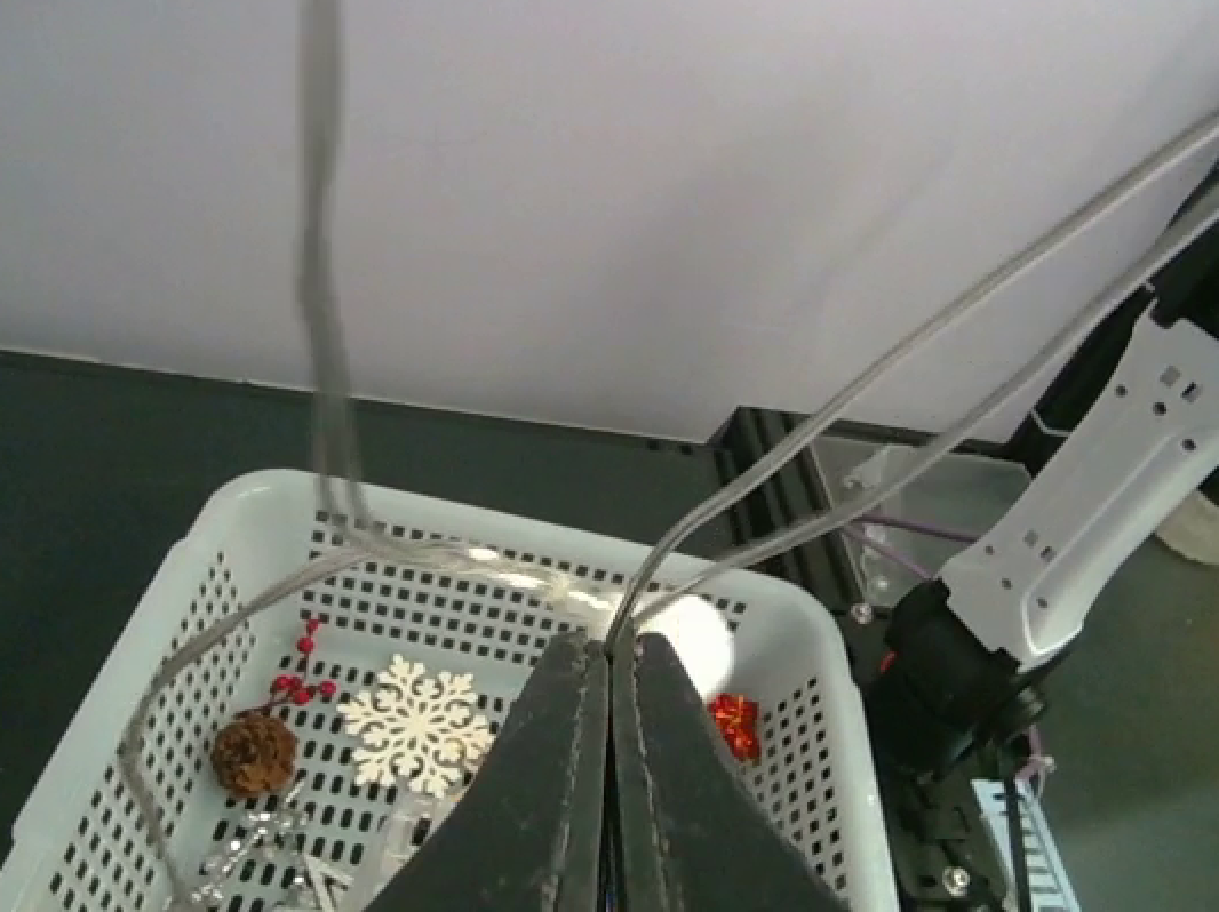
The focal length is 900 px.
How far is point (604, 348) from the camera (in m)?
0.752
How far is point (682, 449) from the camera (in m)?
0.775
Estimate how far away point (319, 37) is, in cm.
56.3
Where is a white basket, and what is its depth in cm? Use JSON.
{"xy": [81, 853], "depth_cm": 34.0}
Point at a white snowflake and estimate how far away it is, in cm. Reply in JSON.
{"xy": [426, 734], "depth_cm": 49.0}
